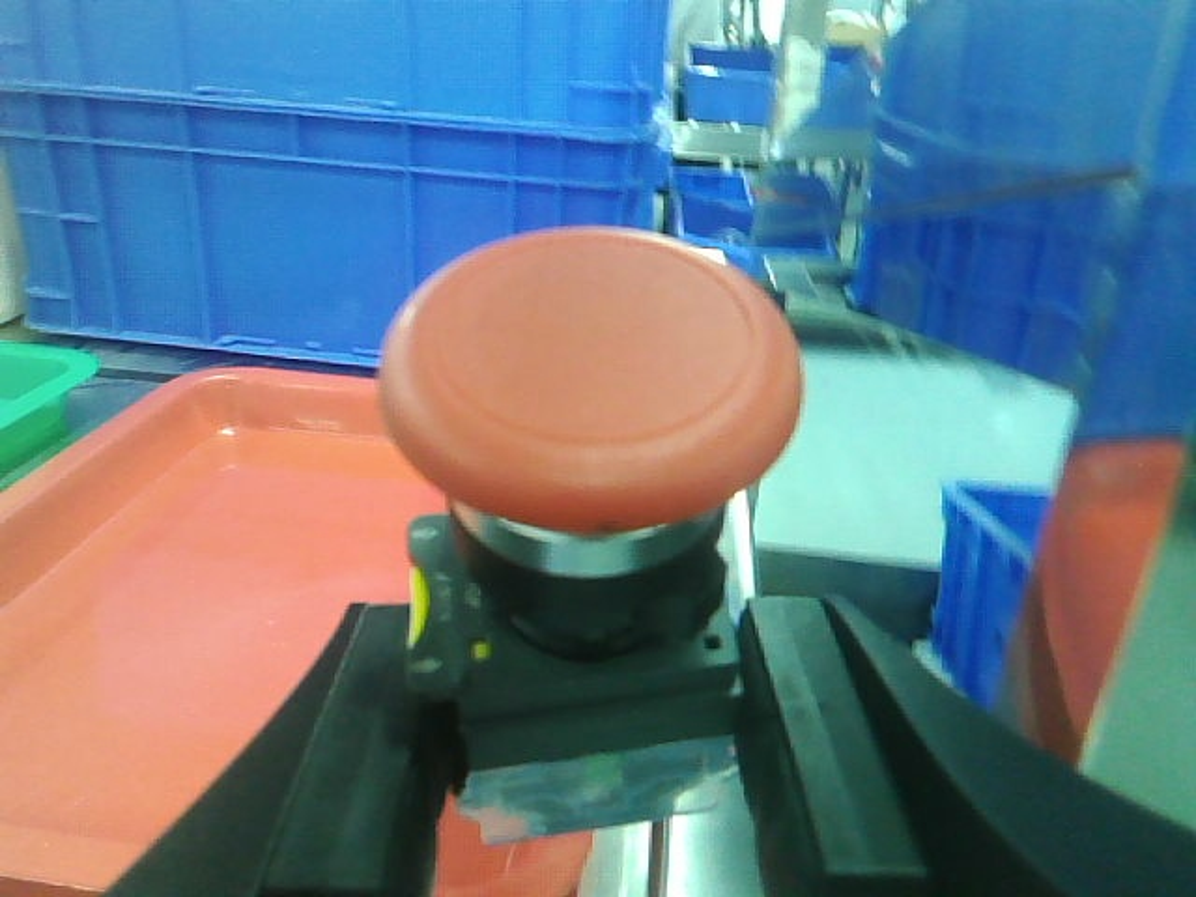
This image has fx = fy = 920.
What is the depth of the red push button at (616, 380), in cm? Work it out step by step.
Real size ≈ 4.1 cm
Edge pixels: (380, 380), (800, 380)
Size in pixels = 800 − 380 = 420 px
Distance = focal length × real size / size in pixels = 920 × 4.1 / 420 = 9.0 cm
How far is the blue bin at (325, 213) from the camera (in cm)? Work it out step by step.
Real size ≈ 15.5 cm
Edge pixels: (317, 360), (331, 116)
Size in pixels = √((331 − 317)² + (360 − 116)²) = 244 px
Distance = focal length × real size / size in pixels = 920 × 15.5 / 244 = 58.4 cm
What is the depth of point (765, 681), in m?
0.10
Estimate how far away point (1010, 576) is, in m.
0.76
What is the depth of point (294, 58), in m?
0.54
